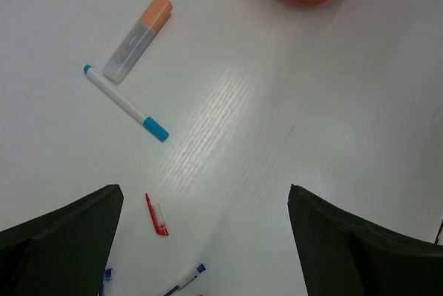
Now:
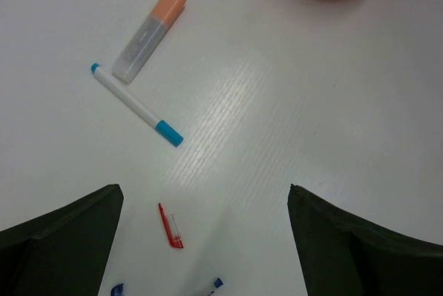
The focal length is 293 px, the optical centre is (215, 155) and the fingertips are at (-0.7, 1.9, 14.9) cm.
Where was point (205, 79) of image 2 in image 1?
[189, 80]
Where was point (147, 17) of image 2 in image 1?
[135, 23]
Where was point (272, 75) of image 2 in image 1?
[252, 77]
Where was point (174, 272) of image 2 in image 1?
[159, 258]
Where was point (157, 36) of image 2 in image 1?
[145, 40]
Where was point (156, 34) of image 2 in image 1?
[145, 38]
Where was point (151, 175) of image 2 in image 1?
[139, 168]
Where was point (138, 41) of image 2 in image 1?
[127, 45]
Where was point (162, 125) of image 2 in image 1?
[149, 122]
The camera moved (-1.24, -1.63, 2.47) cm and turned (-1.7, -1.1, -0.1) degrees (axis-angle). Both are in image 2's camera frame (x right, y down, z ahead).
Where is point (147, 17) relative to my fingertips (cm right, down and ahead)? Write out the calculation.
Same point in image 1: (135, 23)
Lens distortion: small
Without the rotation = (135, 23) rotated by (1.7, 1.1, 0.1) degrees = (140, 13)
Disparity in x = 140 - 147 = -7 px, too small to triangulate
Estimated depth ≈ 31.5 cm
Right of the camera ≈ -7.4 cm
Down from the camera ≈ -15.0 cm
From the fingertips = (right, down, depth) - fingertips = (-7.4, -15.0, 31.5) - (-0.7, 1.9, 14.9) = (-6.7, -16.9, 16.6) cm
Between the fingers? no
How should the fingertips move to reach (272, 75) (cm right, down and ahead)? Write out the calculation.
Same point in image 1: (252, 77)
Lens distortion: small
Without the rotation = (252, 77) rotated by (1.7, 1.1, 0.1) degrees = (258, 67)
Disparity in x = 258 - 272 = -14 px
Pixels from centre = 258 - 215 = 43 px
Depth = (focal length · move right - pixels from centre · move ahead) / disparity = (293 · (-1.24) - 43 · 2.47) / (-14) = (-363.32 - 106.21) / (-14) = -469.53 / (-14) = 33.5 cm
Right of the camera = (x - centre x) · depth / focal length = (272 - 215) · 33.5 / 293 = 6.5 cm
Down from the camera = (y - centre y) · depth / focal length = (75 - 155) · 33.5 / 293 = -9.1 cm
From the fingertips = (right, down, depth) - fingertips = (6.5, -9.1, 33.5) - (-0.7, 1.9, 14.9) = (7.2, -11.0, 18.6) cm
Between the fingers? no
